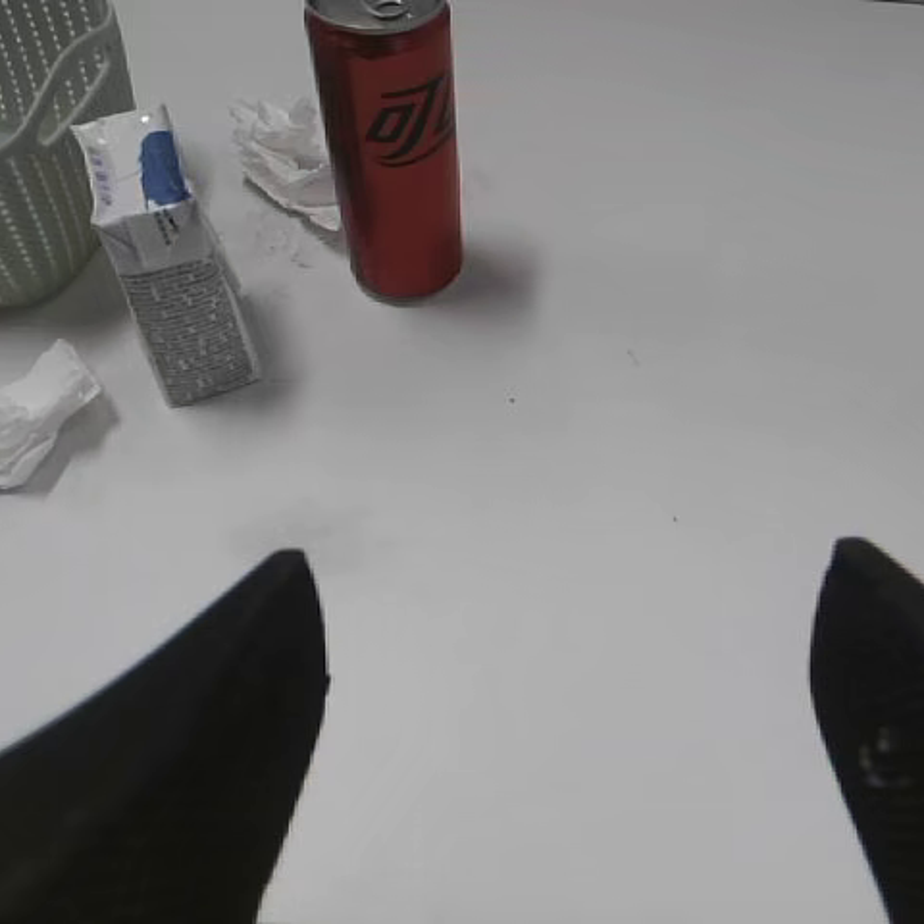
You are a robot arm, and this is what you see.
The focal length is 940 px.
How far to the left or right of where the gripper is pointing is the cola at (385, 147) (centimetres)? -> Estimate: 8cm to the left.
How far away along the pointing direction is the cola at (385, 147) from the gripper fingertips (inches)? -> Still 13in.
